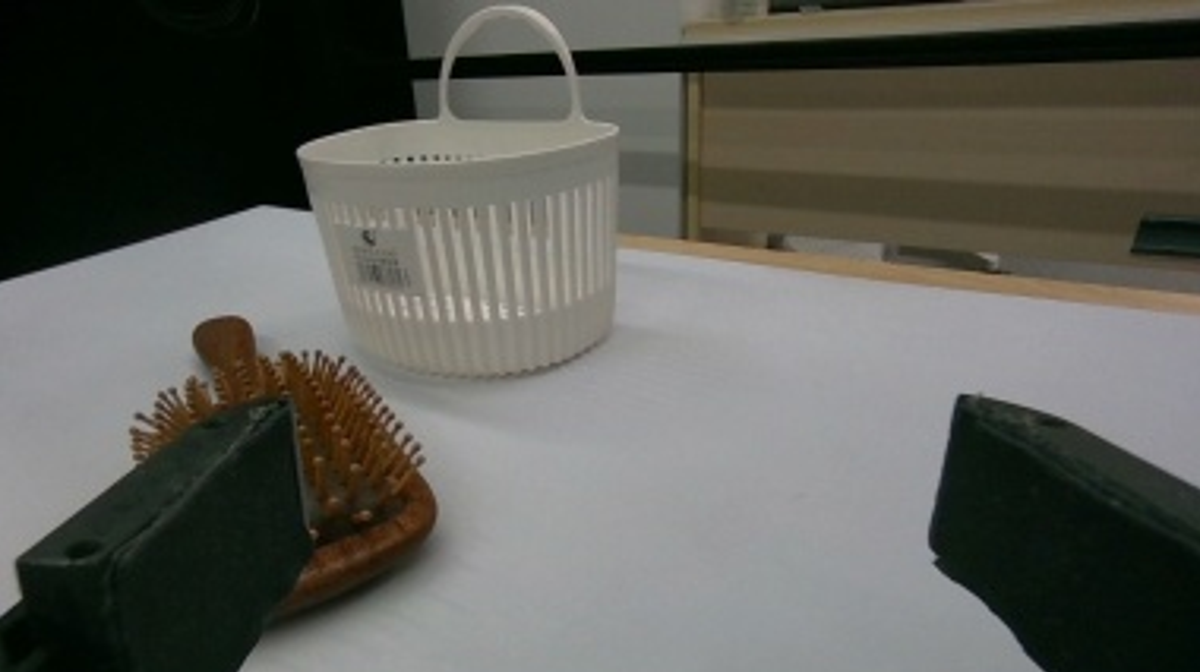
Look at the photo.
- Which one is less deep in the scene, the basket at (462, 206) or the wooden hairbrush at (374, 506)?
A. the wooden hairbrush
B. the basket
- A
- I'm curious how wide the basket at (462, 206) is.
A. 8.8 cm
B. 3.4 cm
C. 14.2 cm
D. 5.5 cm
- C
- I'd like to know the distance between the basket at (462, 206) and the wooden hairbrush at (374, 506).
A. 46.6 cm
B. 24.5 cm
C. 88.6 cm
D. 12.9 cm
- D
